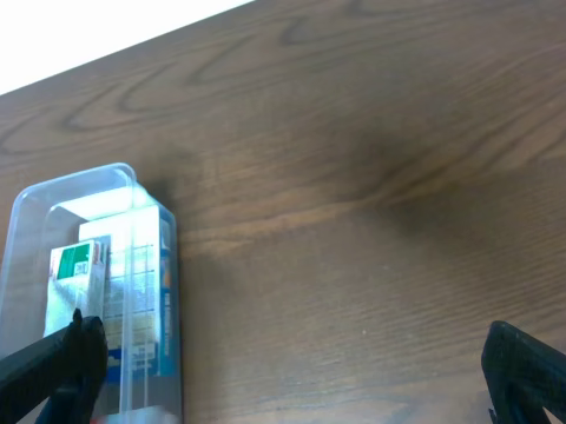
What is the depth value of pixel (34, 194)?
15.0 inches

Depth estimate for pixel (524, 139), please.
14.5 inches

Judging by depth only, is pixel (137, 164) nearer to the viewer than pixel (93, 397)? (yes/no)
No

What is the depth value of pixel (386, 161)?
15.7 inches

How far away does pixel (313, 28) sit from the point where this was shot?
19.3 inches

